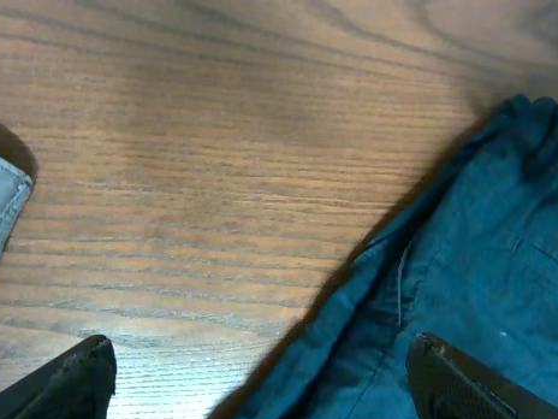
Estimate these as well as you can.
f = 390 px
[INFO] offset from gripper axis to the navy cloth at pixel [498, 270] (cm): 18 to the right, 9 down
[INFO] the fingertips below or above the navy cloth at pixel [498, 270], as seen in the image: below
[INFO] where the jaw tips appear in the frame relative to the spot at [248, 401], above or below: above
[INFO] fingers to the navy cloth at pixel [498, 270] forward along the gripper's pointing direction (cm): 17
